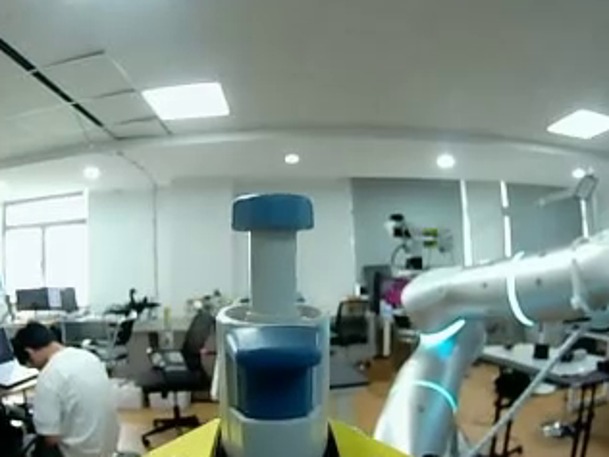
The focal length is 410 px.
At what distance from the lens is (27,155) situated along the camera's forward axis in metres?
3.589

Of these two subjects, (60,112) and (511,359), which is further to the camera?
(60,112)

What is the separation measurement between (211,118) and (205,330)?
1.872 metres

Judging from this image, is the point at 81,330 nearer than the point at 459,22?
No

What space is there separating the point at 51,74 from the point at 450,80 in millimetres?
2860

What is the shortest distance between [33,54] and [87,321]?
338.0 centimetres

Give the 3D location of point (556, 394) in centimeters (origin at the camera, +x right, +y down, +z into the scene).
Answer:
(260.0, 158.0, 333.9)

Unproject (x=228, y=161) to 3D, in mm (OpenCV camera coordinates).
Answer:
(-845, -769, 4525)

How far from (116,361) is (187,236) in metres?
2.994

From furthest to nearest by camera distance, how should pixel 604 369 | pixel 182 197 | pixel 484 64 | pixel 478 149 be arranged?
1. pixel 182 197
2. pixel 478 149
3. pixel 484 64
4. pixel 604 369

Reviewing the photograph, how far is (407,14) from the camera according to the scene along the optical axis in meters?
2.068

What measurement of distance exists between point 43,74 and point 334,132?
2625 millimetres

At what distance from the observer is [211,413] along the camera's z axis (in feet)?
10.819

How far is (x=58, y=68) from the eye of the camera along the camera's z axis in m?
2.205

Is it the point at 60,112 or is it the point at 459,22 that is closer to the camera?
the point at 459,22

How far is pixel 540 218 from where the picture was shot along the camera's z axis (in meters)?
5.674

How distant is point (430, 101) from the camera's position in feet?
10.811

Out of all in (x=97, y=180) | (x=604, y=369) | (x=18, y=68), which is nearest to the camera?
(x=604, y=369)

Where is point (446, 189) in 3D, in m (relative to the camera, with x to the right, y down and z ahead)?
(2.065, -0.591, 5.726)

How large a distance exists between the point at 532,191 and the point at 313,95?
4.334m

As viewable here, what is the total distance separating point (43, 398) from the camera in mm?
1404

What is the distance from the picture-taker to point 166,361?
3.298 m

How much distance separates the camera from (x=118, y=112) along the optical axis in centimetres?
312.3
